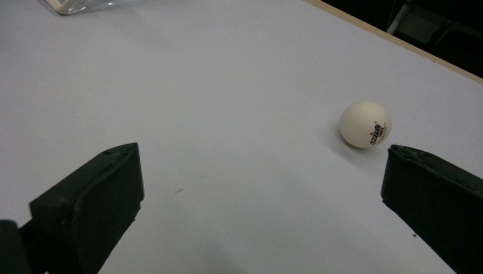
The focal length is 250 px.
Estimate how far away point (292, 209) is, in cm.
16.9
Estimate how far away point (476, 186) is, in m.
0.063
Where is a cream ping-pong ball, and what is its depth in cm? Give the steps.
Pixel: (366, 121)
Edge pixels: (365, 102), (365, 147)
Span in the image = 147 - 102 = 45 px
Actual span ~ 3.7 cm
Distance from the camera = focal length * actual span / span in the image = 250 * 3.7 / 45 = 20.6 cm
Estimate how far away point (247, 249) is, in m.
0.148
